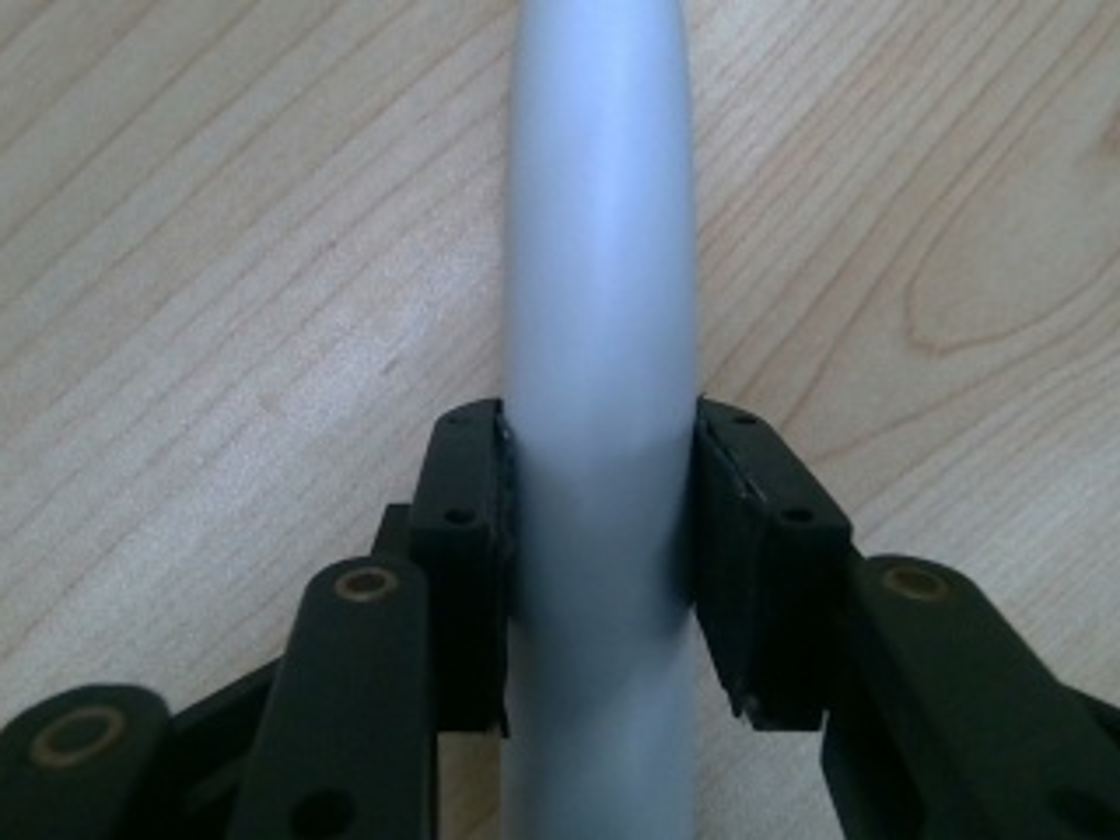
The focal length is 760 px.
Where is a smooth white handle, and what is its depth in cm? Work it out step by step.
Position in the image: (600, 292)
Opposite edges: (512, 420), (691, 420)
Span in pixels = 691 − 512 = 179 px
Physical span ≈ 2.0 cm
Distance from the camera = focal length × physical span / span in pixels = 760 × 2.0 / 179 = 8.5 cm
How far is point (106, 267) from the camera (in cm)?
10.9
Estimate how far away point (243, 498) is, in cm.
11.0
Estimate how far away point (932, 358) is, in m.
0.11
